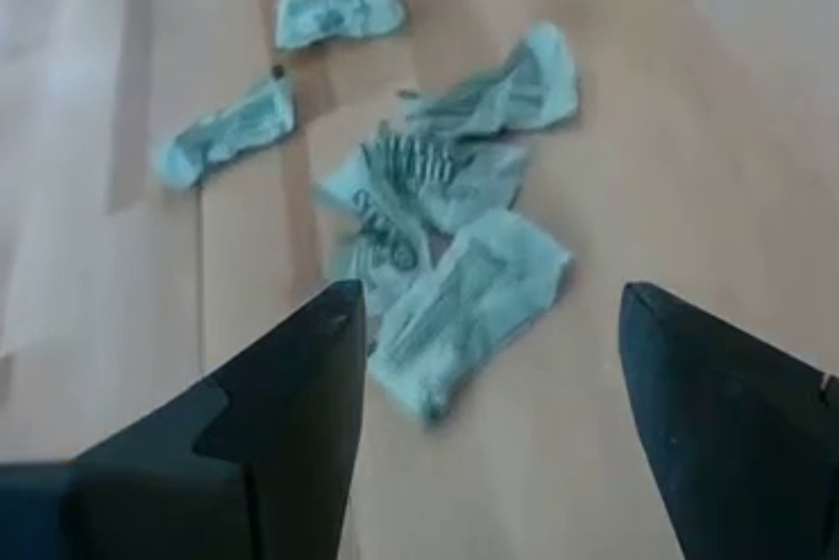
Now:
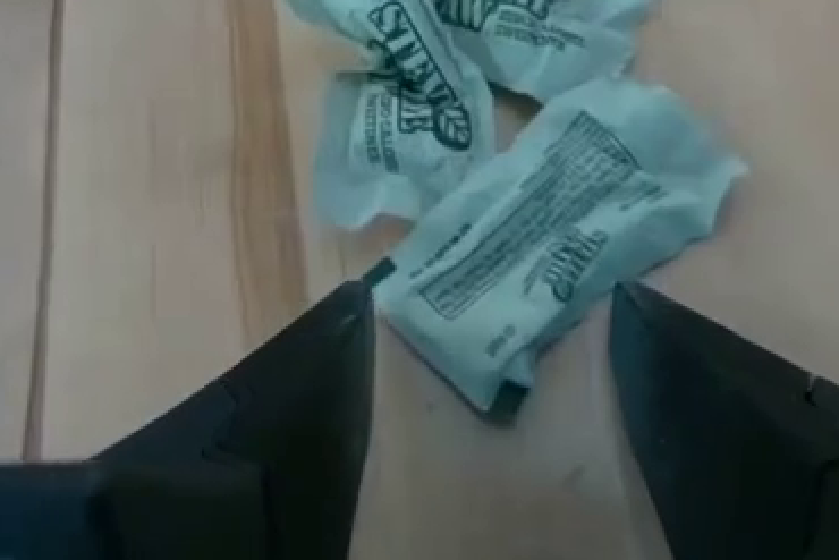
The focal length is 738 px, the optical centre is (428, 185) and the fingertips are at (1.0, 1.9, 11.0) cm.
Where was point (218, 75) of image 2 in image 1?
[282, 243]
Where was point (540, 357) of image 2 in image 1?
[454, 394]
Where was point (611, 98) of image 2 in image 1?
[492, 225]
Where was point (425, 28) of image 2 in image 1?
[382, 201]
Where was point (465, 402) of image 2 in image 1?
[415, 424]
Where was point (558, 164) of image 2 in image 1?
[461, 271]
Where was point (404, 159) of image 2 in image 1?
[378, 280]
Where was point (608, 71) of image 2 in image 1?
[498, 204]
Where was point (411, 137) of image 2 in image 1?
[380, 267]
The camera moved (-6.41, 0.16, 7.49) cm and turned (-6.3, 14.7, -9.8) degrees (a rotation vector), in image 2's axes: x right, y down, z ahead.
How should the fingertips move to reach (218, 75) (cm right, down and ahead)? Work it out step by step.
Same point in image 1: (282, 243)
Lens distortion: small
With the camera's turn undone = (282, 243) rotated by (6.3, -14.7, 9.8) degrees = (69, 118)
Parallax in x = 69 - 218 = -149 px
Pixels from centre = 69 - 428 = -359 px
Depth = (focal length * move right - pixels from centre * move ahead) / parallax = (738 * (-6.41) - (-359) * 7.49) / (-149) = (-4730.58 - (-2688.91)) / (-149) = -2041.67 / (-149) = 13.7 cm
Right of the camera = (x - centre x) * depth / focal length = (218 - 428) * 13.7 / 738 = -3.9 cm
Down from the camera = (y - centre y) * depth / focal length = (75 - 185) * 13.7 / 738 = -2.0 cm
From the fingertips = (right, down, depth) - fingertips = (-3.9, -2.0, 13.7) - (1.0, 1.9, 11.0) = (-4.9, -3.9, 2.7) cm
Would closing now pinch that exact spot? no
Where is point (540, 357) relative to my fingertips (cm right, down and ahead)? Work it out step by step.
Same point in image 1: (454, 394)
Lens distortion: small
With the camera's turn undone = (454, 394) rotated by (6.3, -14.7, 9.8) degrees = (235, 299)
Parallax in x = 235 - 540 = -305 px
Pixels from centre = 235 - 428 = -193 px
Depth = (focal length * move right - pixels from centre * move ahead) / parallax = (738 * (-6.41) - (-193) * 7.49) / (-305) = (-4730.58 - (-1445.57)) / (-305) = -3285.01 / (-305) = 10.8 cm
Right of the camera = (x - centre x) * depth / focal length = (540 - 428) * 10.8 / 738 = 1.6 cm
Down from the camera = (y - centre y) * depth / focal length = (357 - 185) * 10.8 / 738 = 2.5 cm
From the fingertips = (right, down, depth) - fingertips = (1.6, 2.5, 10.8) - (1.0, 1.9, 11.0) = (0.6, 0.6, -0.2) cm
Would closing now pinch that exact spot? yes
